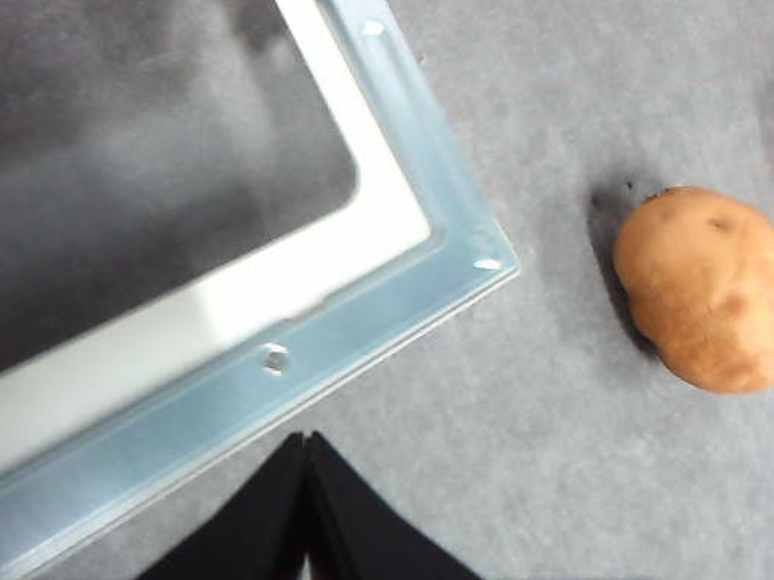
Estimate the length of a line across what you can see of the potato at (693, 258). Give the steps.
True size ~ 8.4 cm
Opposite edges: (693, 187), (693, 383)
Size in pixels = 383 - 187 = 196 px
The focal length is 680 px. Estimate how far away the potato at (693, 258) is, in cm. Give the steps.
Depth = focal length * true size / size in pixels = 680 * 8.4 / 196 = 29.1 cm
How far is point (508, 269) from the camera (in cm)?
21.6
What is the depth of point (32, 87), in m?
0.208
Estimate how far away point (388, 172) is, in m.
0.205
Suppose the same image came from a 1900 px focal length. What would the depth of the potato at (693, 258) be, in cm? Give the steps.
Depth = focal length * true size / size in pixels = 1900 * 8.4 / 196 = 81.4 cm
